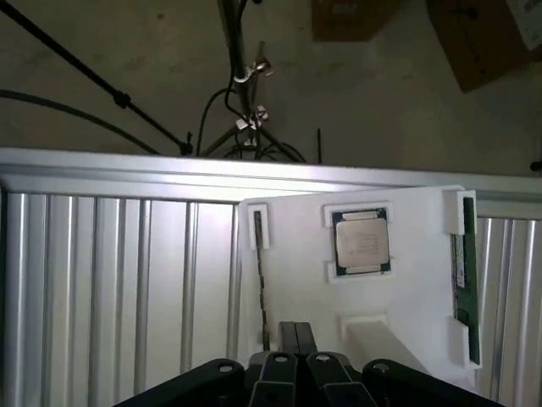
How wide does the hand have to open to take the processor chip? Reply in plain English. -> Around 0.043 meters, I'd say.
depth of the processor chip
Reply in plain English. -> 0.268 meters or so.
